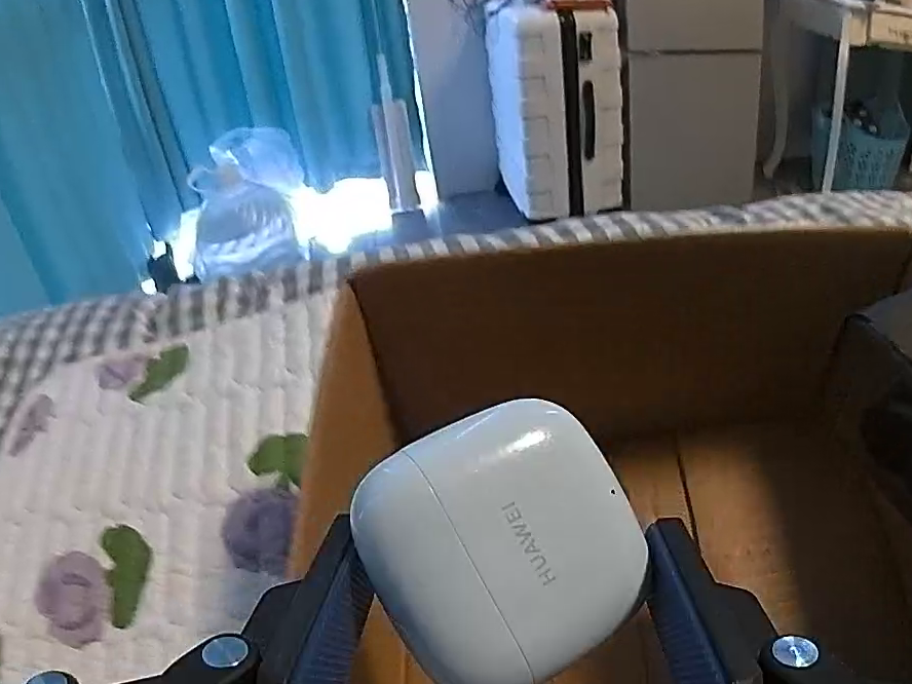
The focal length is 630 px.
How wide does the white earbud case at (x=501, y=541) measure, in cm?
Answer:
4.5 centimetres wide.
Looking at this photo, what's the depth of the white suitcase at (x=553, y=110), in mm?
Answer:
The white suitcase at (x=553, y=110) sits about 1495 millimetres away.
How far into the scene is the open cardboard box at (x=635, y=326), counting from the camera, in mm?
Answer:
Close to 228 millimetres.
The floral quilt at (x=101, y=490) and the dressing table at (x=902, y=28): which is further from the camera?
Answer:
The dressing table is farther.
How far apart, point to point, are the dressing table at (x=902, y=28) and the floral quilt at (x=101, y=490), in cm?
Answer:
Looks like 199.5 centimetres.
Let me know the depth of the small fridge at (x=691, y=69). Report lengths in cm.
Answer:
148.4 centimetres, roughly.
